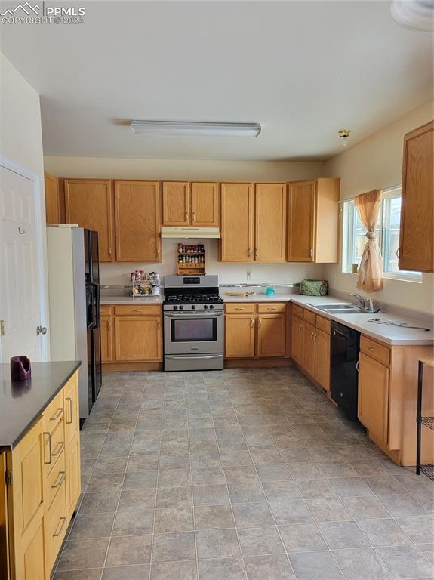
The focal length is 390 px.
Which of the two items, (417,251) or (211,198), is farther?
(211,198)

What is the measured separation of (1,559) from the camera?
1.26 m

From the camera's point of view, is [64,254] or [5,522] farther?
[64,254]

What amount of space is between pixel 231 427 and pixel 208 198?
2.95 metres

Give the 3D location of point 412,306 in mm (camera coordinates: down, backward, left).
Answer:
(148, -3434, -1708)

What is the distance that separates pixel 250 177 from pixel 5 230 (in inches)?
146

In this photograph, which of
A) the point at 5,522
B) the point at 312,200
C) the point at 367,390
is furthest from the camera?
the point at 312,200

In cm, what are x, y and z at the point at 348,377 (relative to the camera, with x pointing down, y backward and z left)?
(75, -337, -113)

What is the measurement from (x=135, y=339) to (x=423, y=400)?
324 centimetres

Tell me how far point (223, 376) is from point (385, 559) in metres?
2.97

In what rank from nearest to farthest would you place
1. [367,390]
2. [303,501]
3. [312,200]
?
[303,501], [367,390], [312,200]

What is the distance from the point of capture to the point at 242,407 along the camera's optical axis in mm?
3801

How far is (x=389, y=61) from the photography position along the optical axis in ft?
8.23

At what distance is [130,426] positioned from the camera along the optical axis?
339cm

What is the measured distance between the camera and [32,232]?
2.91 meters

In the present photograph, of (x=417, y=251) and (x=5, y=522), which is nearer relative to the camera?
(x=5, y=522)

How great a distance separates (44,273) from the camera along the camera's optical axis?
3146 millimetres

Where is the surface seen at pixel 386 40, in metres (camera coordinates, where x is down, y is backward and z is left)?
(-1.44, -2.27, -0.98)

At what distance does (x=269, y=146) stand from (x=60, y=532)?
13.8ft

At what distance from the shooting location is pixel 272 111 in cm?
344

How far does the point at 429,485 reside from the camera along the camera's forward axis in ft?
8.20

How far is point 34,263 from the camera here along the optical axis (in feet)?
9.71

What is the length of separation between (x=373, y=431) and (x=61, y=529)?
86.7 inches
